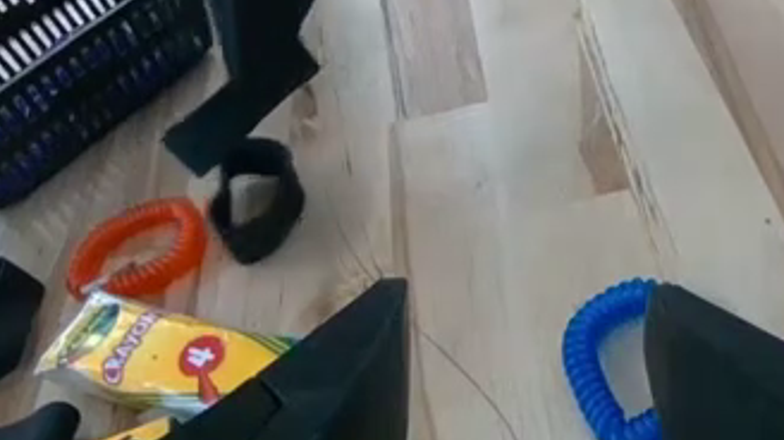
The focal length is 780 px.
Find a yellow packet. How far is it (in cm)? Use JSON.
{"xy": [151, 357], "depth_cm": 24.8}
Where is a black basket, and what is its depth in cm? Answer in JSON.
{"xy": [3, 94], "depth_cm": 31.6}
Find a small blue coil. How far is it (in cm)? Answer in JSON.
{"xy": [620, 307], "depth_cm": 23.9}
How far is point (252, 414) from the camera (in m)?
0.068
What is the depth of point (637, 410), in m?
0.223
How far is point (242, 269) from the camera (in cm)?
29.3
